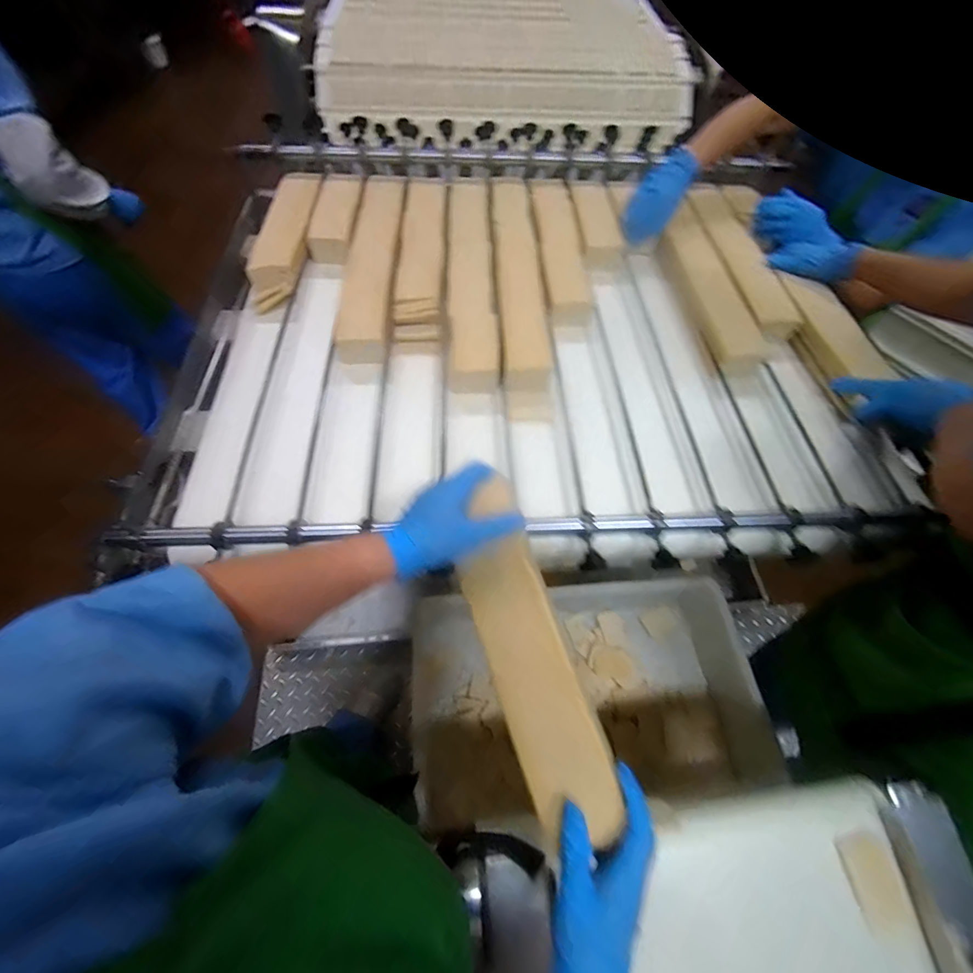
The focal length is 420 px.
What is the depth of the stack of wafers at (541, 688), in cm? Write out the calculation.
Edges: (477, 489), (598, 850)
Actual size ≈ 36.6 cm
Size in the image = sqrt((598 - 477)^2 + (850 - 489)^2) = 381 px
Depth = focal length * actual size / size in the image = 420 * 36.6 / 381 = 40.3 cm
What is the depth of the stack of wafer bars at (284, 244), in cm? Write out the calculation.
Edges: (311, 173), (255, 312)
Actual size ≈ 29.7 cm
Size in the image = sqrt((311 - 255)^2 + (312 - 173)^2) = 150 px
Depth = focal length * actual size / size in the image = 420 * 29.7 / 150 = 83.2 cm
